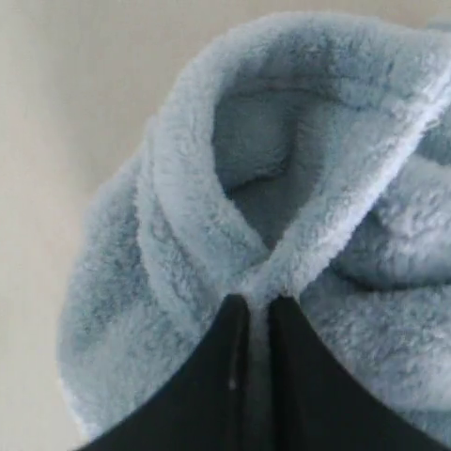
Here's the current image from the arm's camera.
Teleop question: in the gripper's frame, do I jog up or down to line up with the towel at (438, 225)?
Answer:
To aim directly at the towel at (438, 225), the end effector must shift, in its own frame, up.
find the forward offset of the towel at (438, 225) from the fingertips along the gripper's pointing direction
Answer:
Moving straight along its axis, the tool tip reaches the level of the towel at (438, 225) after 14 mm.
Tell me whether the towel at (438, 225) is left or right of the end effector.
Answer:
To center on the towel at (438, 225), the arm must translate right.
